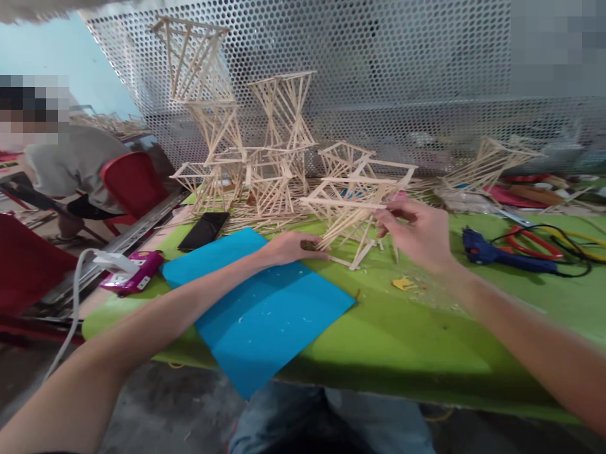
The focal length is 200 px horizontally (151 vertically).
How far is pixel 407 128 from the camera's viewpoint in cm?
69.2

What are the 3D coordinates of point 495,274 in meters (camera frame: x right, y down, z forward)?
(0.324, 0.108, 0.378)

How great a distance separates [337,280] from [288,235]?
133 millimetres

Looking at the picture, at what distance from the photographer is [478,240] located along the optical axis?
42.1 cm

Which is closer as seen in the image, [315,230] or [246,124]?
[315,230]

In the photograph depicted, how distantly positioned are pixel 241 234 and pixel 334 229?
20.3cm

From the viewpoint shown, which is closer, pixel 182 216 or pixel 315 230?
pixel 315 230

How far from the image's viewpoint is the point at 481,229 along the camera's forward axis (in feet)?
1.582

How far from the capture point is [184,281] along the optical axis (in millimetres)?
331

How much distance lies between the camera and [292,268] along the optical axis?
369mm

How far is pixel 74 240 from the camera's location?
144.1 cm

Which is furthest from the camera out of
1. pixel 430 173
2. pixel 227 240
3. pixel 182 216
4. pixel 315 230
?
pixel 430 173

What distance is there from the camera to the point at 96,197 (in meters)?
1.012

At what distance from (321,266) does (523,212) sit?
0.534 metres

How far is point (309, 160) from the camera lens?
0.671m

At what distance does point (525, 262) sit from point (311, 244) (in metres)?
0.360

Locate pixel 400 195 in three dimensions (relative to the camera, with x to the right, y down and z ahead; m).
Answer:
(0.278, -0.118, 0.608)

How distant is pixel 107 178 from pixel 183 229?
93.8cm

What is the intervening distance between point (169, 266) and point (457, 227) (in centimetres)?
62.3

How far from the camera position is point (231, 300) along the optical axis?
309 millimetres

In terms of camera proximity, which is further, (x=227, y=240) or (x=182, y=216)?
(x=182, y=216)

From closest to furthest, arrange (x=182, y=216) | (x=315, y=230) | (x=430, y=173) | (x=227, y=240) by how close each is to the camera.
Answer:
(x=227, y=240)
(x=315, y=230)
(x=182, y=216)
(x=430, y=173)

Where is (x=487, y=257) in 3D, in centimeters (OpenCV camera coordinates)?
(32.0, 7.3, 38.7)
